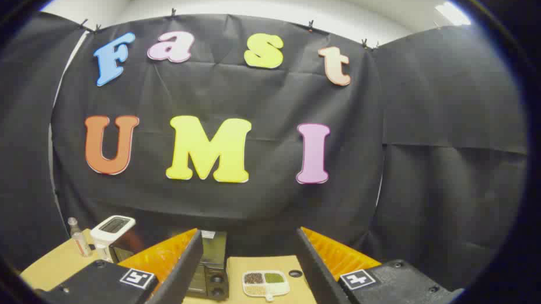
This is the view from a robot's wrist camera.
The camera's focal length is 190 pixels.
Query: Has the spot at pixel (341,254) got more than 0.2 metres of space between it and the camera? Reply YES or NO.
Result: NO
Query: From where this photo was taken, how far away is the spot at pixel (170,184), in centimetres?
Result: Approximately 70.4 centimetres
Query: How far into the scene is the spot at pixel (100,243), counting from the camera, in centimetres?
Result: Approximately 34.4 centimetres
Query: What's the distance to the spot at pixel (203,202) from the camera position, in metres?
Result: Approximately 0.727 metres
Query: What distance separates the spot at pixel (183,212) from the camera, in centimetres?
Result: Approximately 69.6 centimetres
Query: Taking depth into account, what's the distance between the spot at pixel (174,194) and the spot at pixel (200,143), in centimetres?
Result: Approximately 26.6 centimetres
